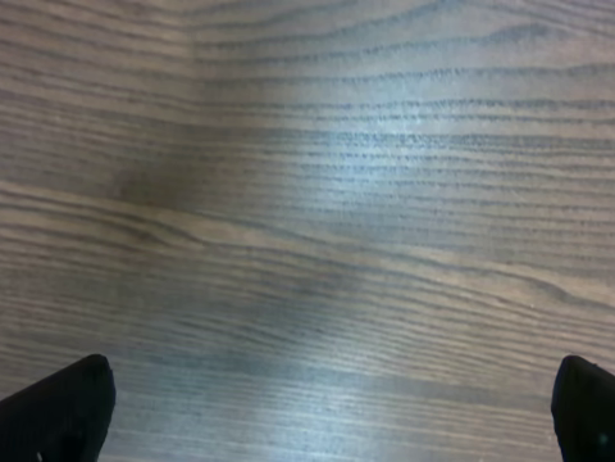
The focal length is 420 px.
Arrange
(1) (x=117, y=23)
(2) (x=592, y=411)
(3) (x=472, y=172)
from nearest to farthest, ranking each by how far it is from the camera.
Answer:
(2) (x=592, y=411), (1) (x=117, y=23), (3) (x=472, y=172)

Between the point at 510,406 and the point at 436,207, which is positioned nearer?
the point at 436,207

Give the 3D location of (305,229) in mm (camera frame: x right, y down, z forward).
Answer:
(-1, -1, 209)

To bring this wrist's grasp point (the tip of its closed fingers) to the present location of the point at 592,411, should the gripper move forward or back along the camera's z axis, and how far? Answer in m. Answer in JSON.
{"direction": "back", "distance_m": 0.022}

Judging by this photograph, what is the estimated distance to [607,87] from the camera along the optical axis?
0.20m

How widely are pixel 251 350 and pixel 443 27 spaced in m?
0.19

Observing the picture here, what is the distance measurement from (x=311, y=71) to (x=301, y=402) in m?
0.17

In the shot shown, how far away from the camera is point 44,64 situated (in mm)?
190

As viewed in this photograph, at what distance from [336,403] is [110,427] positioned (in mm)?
120

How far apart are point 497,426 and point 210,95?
240mm

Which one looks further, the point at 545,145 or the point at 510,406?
the point at 510,406

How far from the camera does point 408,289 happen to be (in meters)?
0.22

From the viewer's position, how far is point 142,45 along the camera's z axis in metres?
0.19

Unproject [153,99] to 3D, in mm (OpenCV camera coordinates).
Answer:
(-71, -61, 195)

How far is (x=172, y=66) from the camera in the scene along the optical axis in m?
0.19

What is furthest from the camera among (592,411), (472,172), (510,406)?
(510,406)

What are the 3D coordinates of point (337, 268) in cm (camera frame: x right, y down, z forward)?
(1.6, 1.9, 21.4)

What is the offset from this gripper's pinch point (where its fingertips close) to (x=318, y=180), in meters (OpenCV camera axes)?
(0.002, -0.059, 0.110)

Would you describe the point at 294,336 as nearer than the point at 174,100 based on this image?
No

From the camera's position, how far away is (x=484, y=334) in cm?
22.5

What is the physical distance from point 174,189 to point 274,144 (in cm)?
5.2

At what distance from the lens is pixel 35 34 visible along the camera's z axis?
0.19 meters

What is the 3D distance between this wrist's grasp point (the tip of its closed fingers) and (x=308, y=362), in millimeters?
132

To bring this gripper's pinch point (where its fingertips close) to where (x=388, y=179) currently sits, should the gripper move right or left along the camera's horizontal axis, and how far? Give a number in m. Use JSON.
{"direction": "right", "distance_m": 0.037}

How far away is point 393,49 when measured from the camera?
196 mm

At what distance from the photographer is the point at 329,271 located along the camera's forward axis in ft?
0.70
